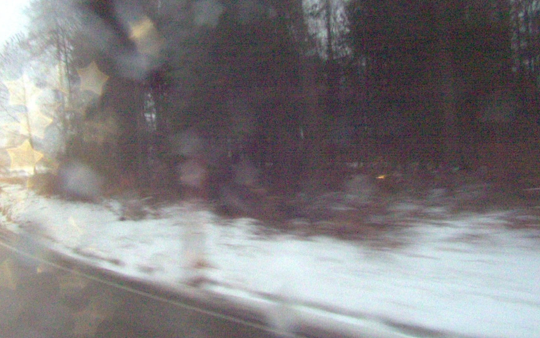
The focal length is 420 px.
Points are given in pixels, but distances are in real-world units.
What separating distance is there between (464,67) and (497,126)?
464cm

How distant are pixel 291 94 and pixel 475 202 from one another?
5.95 metres

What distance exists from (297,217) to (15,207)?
13.1 m

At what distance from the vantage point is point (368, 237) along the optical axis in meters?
7.73

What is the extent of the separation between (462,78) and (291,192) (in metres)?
10.5

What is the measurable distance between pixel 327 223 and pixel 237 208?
16.0ft

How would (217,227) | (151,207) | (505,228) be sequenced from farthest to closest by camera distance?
(151,207) → (217,227) → (505,228)

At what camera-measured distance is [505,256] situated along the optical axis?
7517 mm

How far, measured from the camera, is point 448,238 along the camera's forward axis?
967cm

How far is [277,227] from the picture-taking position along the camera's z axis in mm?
10690

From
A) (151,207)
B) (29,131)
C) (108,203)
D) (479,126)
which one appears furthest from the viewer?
(29,131)

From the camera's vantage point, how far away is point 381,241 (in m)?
7.94

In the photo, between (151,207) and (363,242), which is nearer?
(363,242)

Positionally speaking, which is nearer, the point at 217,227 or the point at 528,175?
the point at 217,227

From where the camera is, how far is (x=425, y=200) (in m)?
8.90

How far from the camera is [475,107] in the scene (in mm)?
23299

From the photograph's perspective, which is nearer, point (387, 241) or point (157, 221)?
point (387, 241)

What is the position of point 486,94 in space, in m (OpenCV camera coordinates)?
(12.16, -4.14, 25.61)

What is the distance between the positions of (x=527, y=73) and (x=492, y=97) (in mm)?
1731

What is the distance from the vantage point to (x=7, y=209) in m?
17.8

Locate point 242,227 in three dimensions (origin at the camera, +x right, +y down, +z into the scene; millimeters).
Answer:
(-736, 1511, 11032)

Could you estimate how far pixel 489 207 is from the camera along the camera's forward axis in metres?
12.4

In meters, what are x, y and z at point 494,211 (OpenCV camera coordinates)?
(6.18, 1.17, 12.59)
